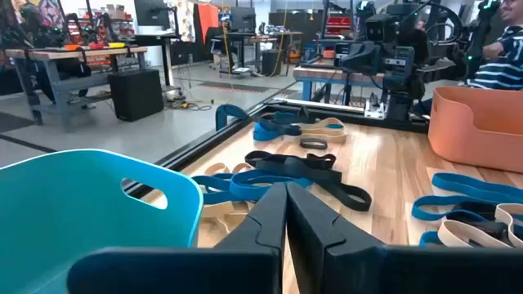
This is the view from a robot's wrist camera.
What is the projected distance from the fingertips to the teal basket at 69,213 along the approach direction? 130 mm
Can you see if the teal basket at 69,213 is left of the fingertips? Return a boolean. true
